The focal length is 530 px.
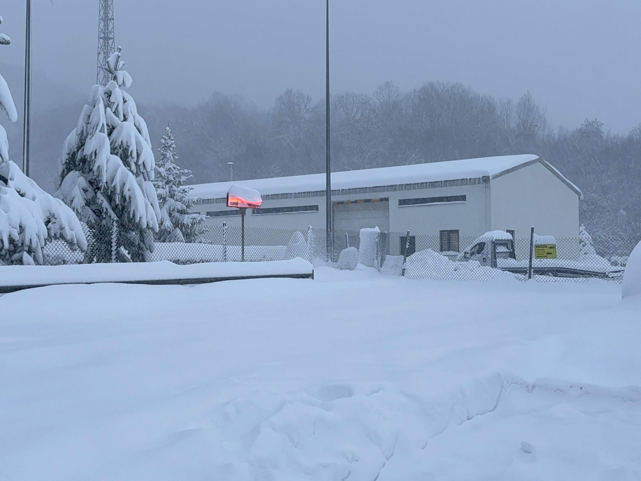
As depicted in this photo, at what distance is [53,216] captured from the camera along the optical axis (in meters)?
9.56

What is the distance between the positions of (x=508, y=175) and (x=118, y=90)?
75.3 ft

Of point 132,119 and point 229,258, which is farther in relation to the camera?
point 229,258

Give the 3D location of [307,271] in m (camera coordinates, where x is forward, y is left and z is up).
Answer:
(12.32, 0.32, -0.71)

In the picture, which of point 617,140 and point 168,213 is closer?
point 168,213

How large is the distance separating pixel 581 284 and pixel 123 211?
36.3 feet

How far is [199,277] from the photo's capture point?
9.80 metres

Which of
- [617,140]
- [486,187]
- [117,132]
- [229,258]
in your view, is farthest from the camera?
[617,140]

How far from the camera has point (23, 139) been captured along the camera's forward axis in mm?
19847

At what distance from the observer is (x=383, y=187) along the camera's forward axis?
1234 inches

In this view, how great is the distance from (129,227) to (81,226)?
7.07ft

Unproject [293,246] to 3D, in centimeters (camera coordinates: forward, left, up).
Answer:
(1734, 90, -21)

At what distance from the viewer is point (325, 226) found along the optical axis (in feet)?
107

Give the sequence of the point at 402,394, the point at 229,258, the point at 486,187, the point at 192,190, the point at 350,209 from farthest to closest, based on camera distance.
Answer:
the point at 192,190 → the point at 350,209 → the point at 486,187 → the point at 229,258 → the point at 402,394

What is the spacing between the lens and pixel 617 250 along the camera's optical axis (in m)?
21.2

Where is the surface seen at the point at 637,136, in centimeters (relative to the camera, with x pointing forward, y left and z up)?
(7508, -4304, 1409)

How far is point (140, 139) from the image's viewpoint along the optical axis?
12.4 metres

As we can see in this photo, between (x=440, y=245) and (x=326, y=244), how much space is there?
530 inches

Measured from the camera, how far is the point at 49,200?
9484mm

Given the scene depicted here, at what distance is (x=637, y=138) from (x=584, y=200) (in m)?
20.5

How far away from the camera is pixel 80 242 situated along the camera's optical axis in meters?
9.83

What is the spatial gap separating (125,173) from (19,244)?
10.2 feet

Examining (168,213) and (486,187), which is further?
(486,187)
